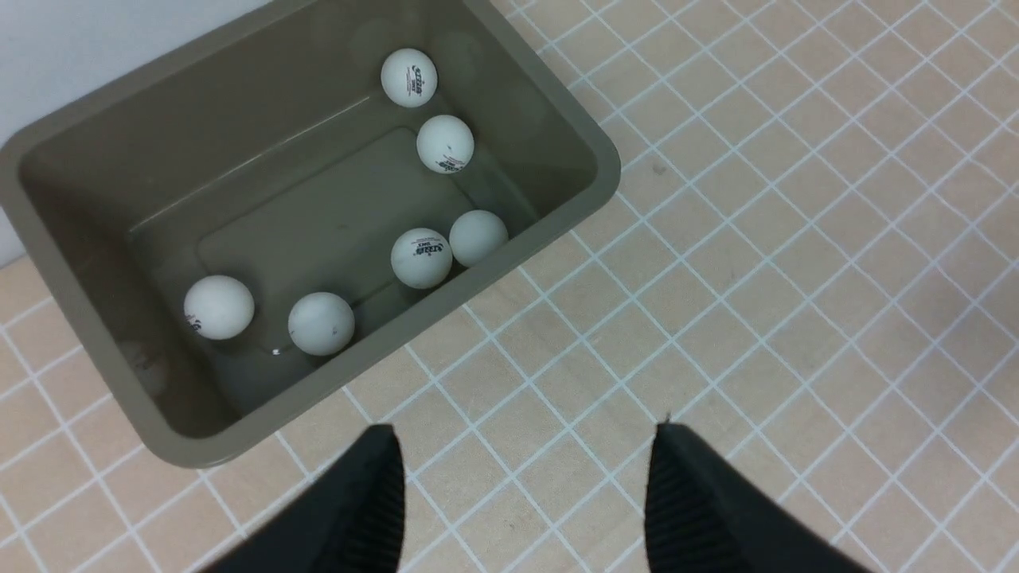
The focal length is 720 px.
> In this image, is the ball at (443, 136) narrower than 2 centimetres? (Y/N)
N
